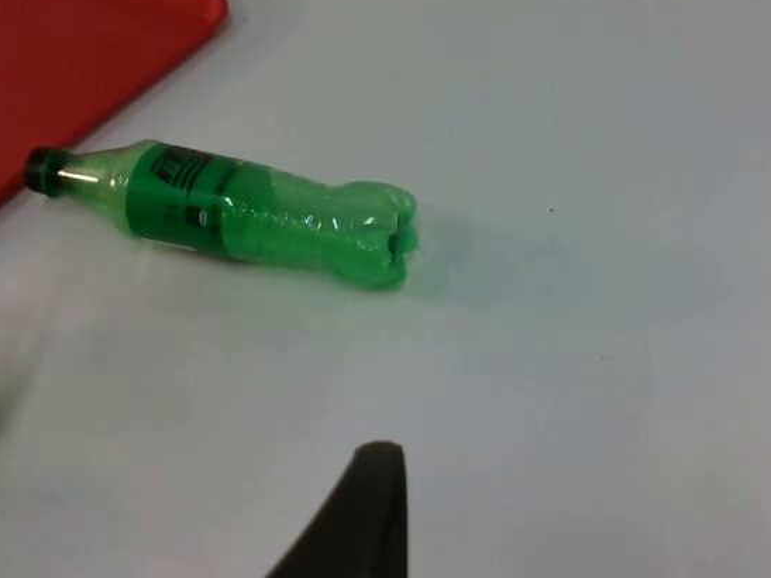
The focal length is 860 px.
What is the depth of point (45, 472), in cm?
42.7
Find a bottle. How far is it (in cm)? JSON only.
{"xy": [217, 205], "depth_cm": 46.7}
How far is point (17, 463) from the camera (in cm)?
43.2
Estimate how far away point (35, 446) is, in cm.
43.8
